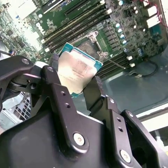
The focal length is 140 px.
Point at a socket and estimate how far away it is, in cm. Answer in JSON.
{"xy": [92, 43], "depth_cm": 31.2}
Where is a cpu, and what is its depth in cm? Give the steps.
Pixel: (78, 70)
Endpoints: (58, 59), (89, 81)
Apparent size = √((89 - 58)² + (81 - 59)²) = 38 px
Real size ≈ 4.2 cm
Depth = focal length · real size / apparent size = 140 · 4.2 / 38 = 15.5 cm
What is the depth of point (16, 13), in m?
0.286
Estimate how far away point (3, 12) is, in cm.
28.6
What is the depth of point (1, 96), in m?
0.089
